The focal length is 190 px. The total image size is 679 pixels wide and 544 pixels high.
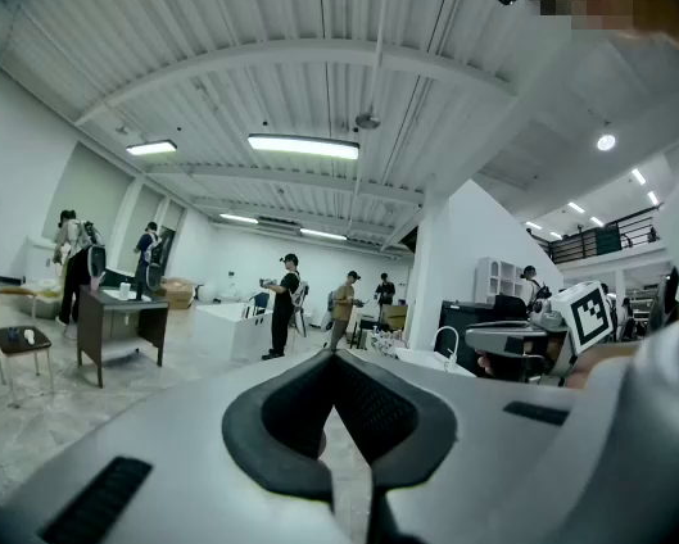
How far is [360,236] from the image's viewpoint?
506.7 centimetres

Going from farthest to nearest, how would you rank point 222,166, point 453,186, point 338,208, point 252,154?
point 338,208 → point 222,166 → point 252,154 → point 453,186

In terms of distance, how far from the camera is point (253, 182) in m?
3.369

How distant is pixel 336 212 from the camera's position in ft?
13.887

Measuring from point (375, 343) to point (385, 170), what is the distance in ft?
7.388

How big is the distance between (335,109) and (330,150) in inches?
16.49

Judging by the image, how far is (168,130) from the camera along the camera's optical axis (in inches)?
71.01

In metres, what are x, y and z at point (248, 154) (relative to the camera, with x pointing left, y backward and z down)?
(1.372, -2.442, -1.759)

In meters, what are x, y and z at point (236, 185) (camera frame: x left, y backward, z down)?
(2.153, -3.520, -1.797)

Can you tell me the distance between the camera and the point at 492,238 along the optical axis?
10.470ft

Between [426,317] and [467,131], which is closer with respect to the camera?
[467,131]

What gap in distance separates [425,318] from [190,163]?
15.098 feet

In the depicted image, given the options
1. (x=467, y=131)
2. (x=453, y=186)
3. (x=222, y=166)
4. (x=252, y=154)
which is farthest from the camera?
(x=222, y=166)

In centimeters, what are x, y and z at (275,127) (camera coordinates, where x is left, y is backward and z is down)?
(74.4, -184.3, -167.9)

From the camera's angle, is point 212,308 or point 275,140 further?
point 212,308

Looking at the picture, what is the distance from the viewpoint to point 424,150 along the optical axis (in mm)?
1893

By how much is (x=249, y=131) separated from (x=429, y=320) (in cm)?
314.8

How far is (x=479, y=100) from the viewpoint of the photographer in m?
1.074

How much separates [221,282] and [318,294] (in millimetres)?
2859

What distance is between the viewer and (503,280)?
288.7 centimetres

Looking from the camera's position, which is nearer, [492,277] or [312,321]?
[492,277]

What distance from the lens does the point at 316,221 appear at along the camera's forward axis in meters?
4.533

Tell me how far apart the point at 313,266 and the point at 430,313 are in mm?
3707
